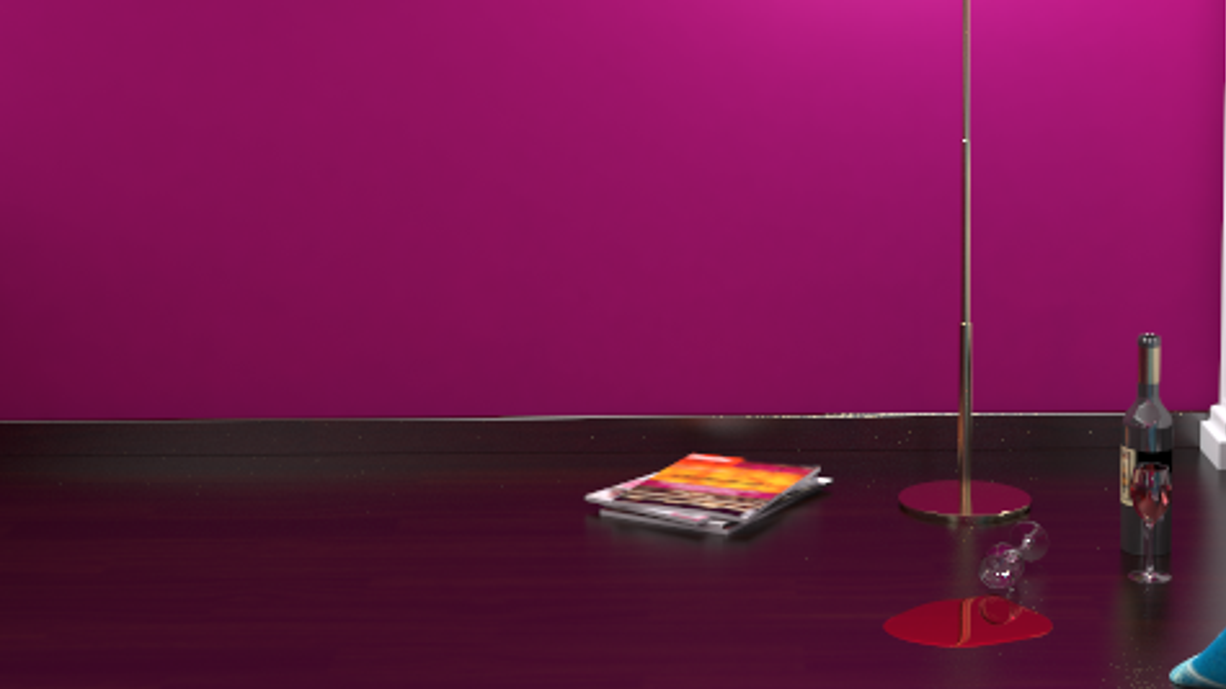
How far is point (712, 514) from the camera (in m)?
3.53
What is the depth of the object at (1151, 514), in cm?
310.1
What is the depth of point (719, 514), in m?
3.53
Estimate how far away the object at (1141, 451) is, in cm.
321.9
